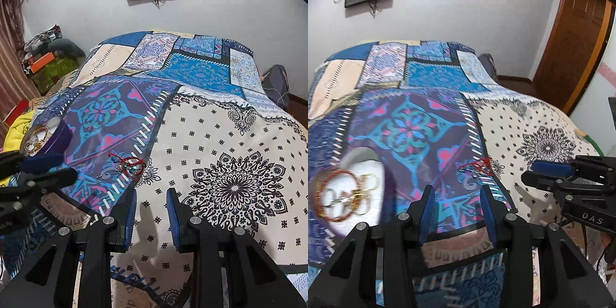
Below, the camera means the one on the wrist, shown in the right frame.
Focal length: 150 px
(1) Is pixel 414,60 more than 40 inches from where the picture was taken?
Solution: No.
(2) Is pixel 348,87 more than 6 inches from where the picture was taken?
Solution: Yes.
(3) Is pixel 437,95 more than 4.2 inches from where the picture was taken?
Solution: Yes.
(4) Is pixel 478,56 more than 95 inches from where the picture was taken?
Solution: No.
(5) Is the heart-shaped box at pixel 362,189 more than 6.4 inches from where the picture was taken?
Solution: No.
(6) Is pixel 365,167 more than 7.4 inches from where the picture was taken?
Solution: No.
